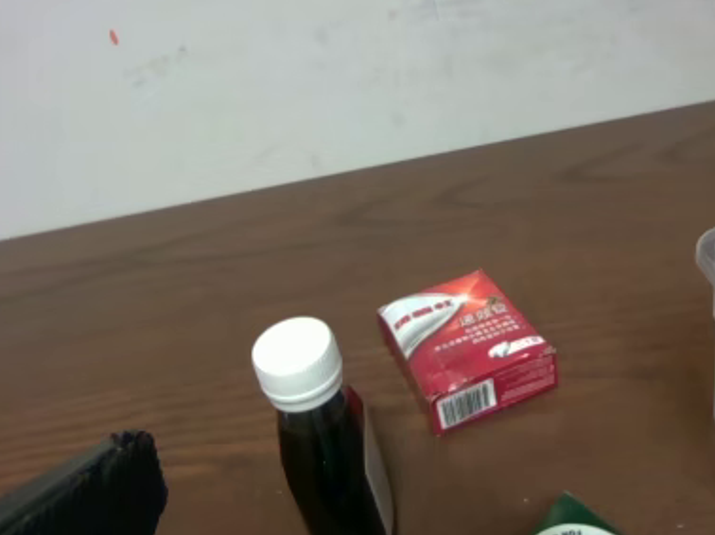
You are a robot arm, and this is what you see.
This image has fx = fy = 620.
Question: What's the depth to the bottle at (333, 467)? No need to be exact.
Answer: 231 millimetres

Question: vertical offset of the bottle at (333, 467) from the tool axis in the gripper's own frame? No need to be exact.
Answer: Down by 106 millimetres

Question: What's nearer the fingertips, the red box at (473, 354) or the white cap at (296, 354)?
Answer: The white cap

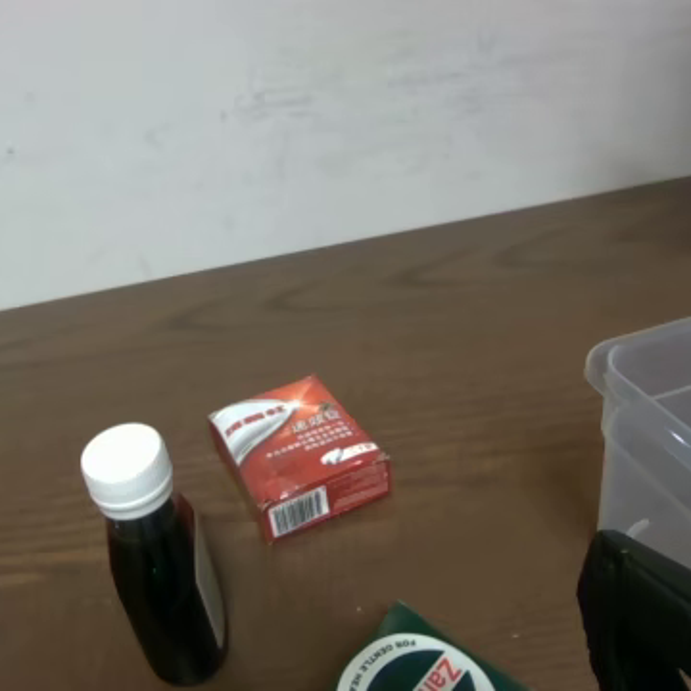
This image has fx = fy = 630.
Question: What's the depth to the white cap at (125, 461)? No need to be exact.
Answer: 220 millimetres

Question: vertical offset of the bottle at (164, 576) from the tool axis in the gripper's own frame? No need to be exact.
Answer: Down by 106 millimetres

